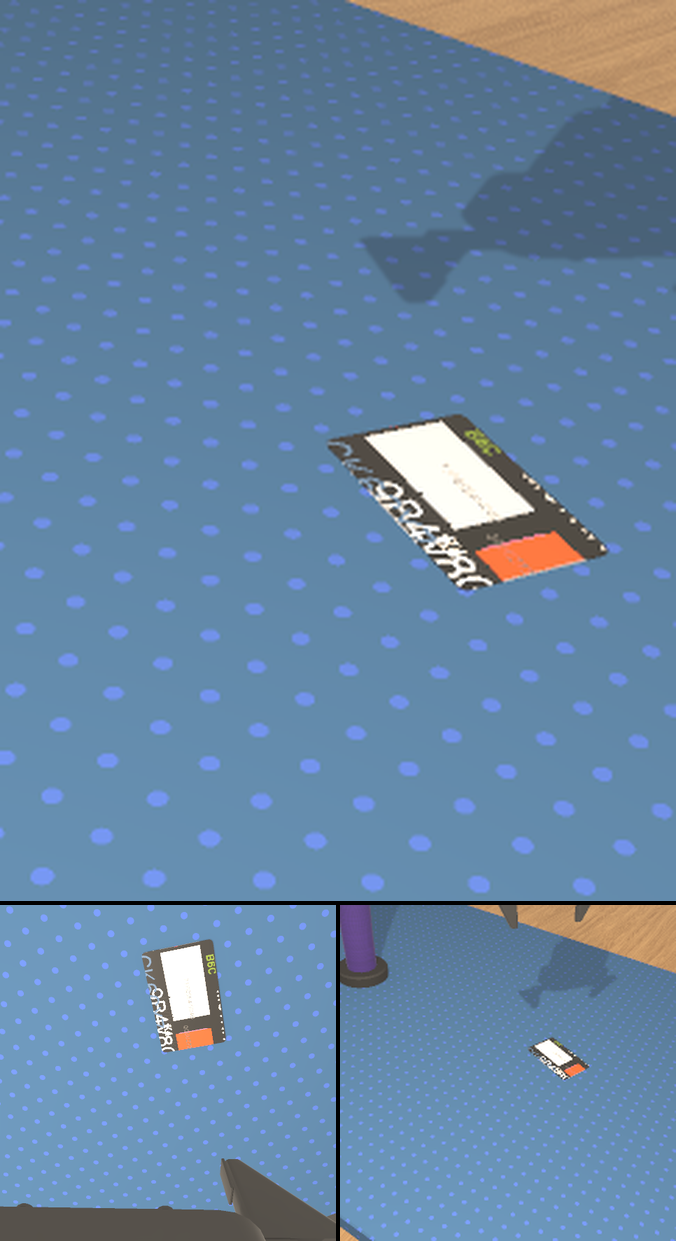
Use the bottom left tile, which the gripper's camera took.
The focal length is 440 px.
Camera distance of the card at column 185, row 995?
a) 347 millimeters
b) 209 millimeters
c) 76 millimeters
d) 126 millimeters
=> a
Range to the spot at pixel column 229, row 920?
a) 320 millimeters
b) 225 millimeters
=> a
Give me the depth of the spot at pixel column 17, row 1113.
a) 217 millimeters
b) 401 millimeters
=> b
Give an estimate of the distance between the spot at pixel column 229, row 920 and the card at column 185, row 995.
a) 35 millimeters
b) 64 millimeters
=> b
